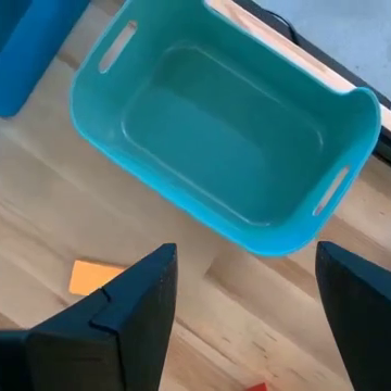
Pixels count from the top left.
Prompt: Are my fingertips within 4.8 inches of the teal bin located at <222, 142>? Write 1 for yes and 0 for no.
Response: 0

